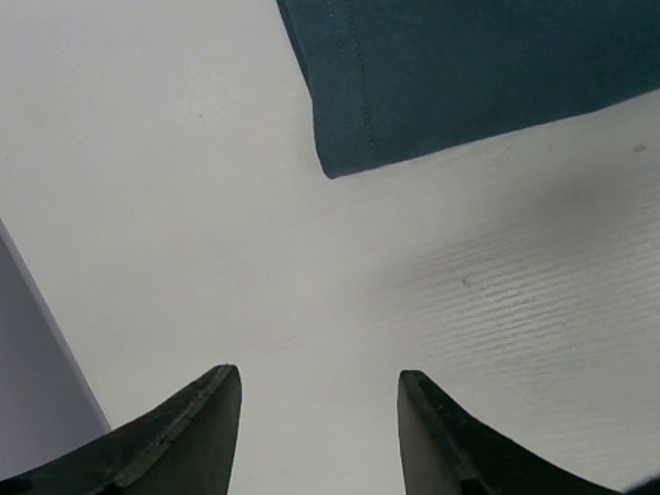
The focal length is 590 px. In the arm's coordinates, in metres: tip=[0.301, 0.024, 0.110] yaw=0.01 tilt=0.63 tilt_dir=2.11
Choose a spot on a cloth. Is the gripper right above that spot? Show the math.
Cloth: at (433, 45)
Where the gripper would land: (411, 277)
Gap right in the picture ≈ 0.007 m
Gap up in the picture ≈ 0.084 m
Picture right, in the arm's axes = (cos(yaw), sin(yaw)) = (cos(0.01), sin(0.01)) = (1.000, 0.010)
Picture up, in the arm's axes = (-sin(yaw), cos(yaw)) = (-0.010, 1.000)
Move = gap right × picture right + gap up × picture up = 0.007 × (1.000, 0.010) + 0.084 × (-0.010, 1.000) = (0.006, 0.084) m
Target = tip + move = (0.301, 0.024) + (0.006, 0.084) = (0.307, 0.108) m
Distance to move = √(0.006² + 0.084²) = 0.084 m
Lined up (within 0.02 m)? 0.084 ≥ 0.02, so no
